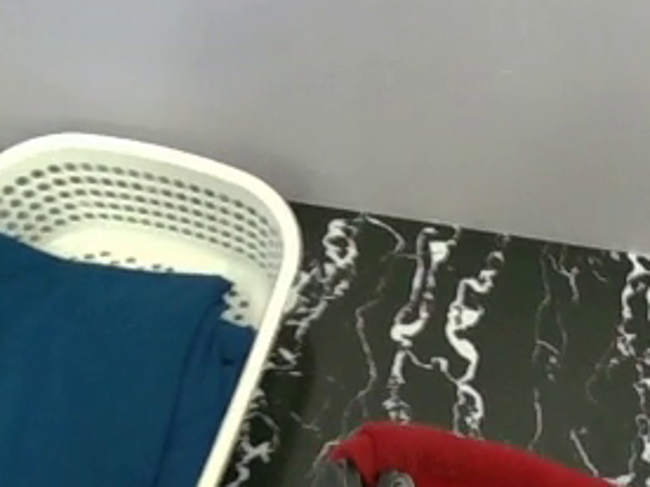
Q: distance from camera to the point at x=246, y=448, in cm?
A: Roughly 62.5 centimeters.
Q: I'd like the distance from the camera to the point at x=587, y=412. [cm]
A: Roughly 62.6 centimeters.
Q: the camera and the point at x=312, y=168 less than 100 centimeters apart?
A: Yes.
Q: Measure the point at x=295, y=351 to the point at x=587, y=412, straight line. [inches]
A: Roughly 8.4 inches.
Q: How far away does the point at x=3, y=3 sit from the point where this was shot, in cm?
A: Roughly 62.3 centimeters.
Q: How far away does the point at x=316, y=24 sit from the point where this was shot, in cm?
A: Roughly 57.8 centimeters.
